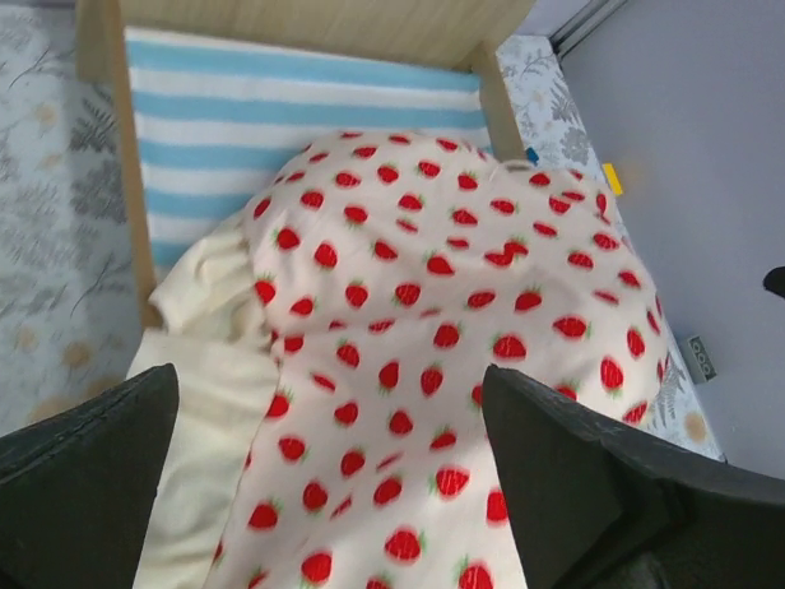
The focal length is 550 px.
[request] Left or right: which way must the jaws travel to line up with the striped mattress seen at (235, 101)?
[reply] Left.
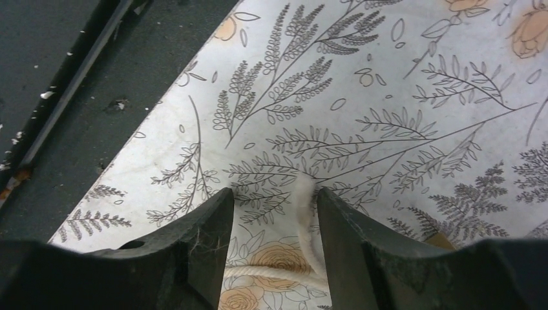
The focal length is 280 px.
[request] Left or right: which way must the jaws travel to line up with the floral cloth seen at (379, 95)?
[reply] Right.
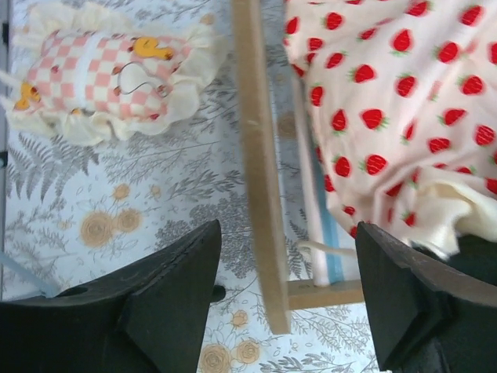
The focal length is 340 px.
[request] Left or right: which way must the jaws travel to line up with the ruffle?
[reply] Left.
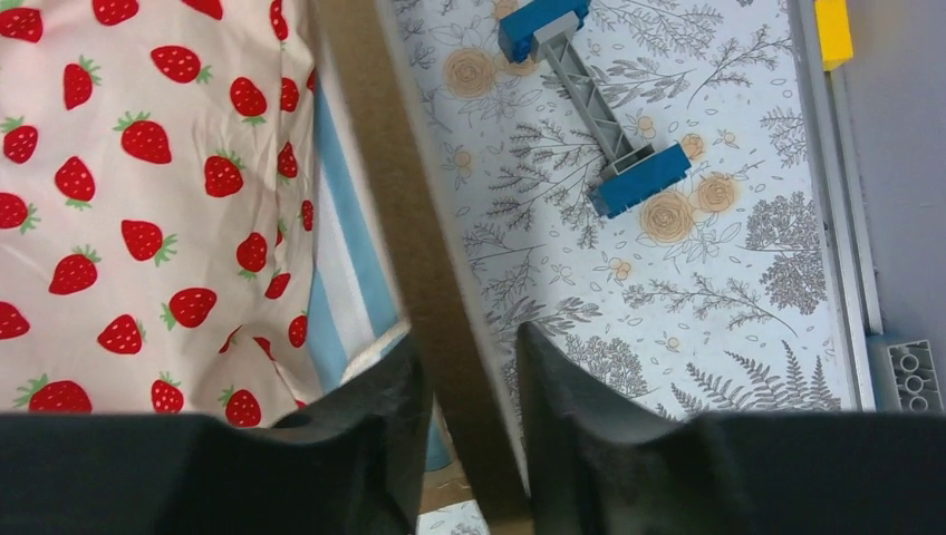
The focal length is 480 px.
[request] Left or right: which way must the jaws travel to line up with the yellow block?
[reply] Right.
